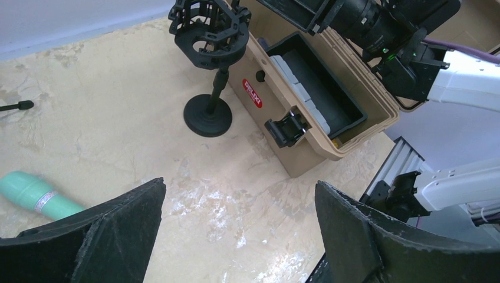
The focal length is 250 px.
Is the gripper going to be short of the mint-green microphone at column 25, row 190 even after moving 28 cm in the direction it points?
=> Nope
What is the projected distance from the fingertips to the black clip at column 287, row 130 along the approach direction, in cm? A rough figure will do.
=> 25 cm
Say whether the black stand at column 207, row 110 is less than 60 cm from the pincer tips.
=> Yep
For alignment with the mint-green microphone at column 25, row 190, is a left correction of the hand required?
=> Yep
